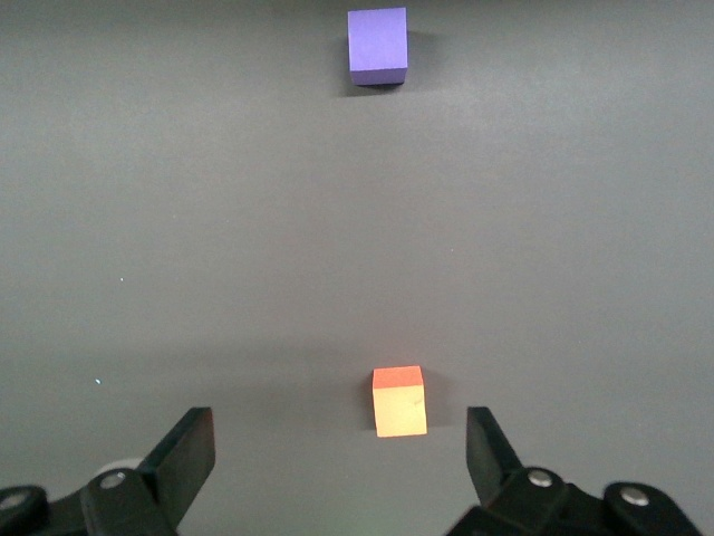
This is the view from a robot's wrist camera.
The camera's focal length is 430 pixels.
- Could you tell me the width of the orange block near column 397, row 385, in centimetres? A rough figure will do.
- 6 cm wide.
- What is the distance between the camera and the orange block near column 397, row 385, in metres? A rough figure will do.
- Depth: 0.52 m.
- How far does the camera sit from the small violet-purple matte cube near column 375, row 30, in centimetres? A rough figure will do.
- Somewhere near 45 cm.
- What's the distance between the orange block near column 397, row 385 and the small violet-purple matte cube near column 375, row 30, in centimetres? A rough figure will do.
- I'd say 40 cm.
